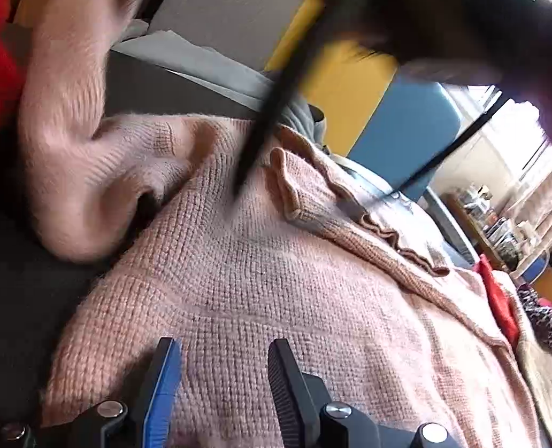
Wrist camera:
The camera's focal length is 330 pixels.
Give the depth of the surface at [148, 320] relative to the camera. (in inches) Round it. About 4 in from the camera.
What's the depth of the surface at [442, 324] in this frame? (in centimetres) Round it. Roughly 27 cm from the viewpoint.
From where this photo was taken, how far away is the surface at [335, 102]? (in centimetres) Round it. Its depth is about 97 cm.
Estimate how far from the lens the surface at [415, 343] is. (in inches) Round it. Looks like 8 in.
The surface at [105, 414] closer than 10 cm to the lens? Yes
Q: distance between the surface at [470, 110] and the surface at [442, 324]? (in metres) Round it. Somewhere around 1.48 m.
